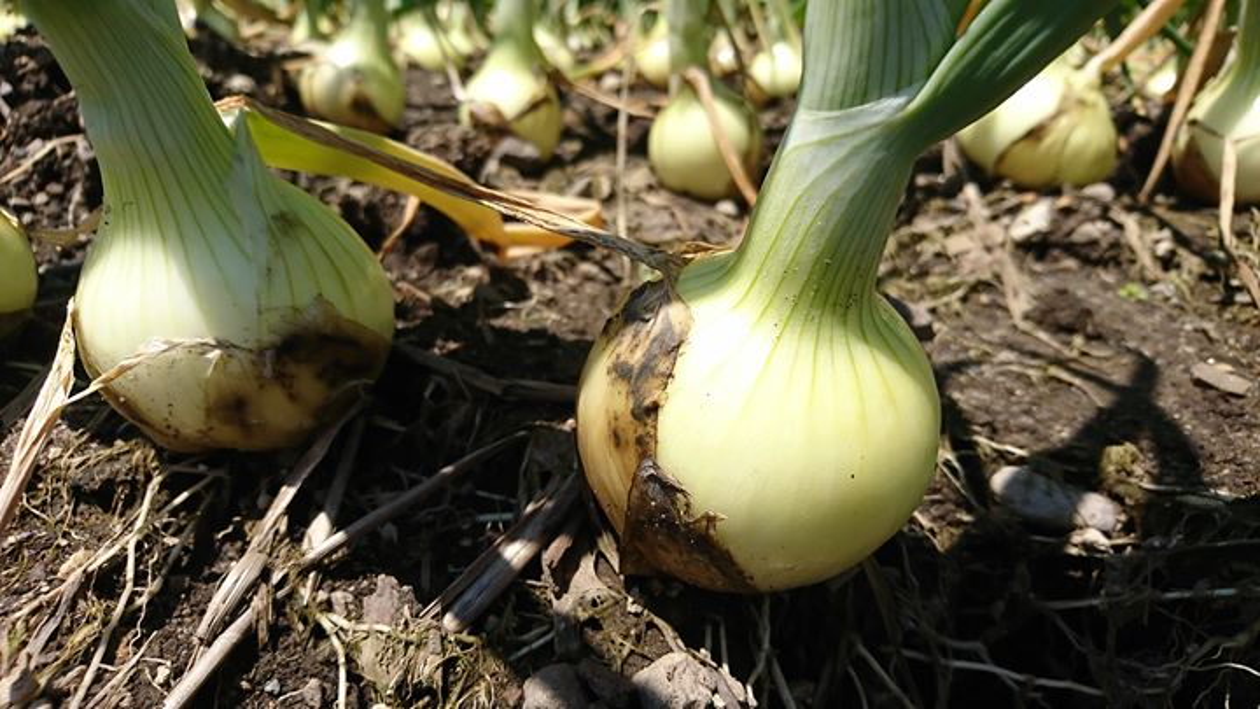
Determine the physical width of the onion @ [1047, 132]. No need to be exact.
It's about 7 cm across.
i need the depth for the onion @ [1047, 132]
No need to be exact.
Depth: 63 cm.
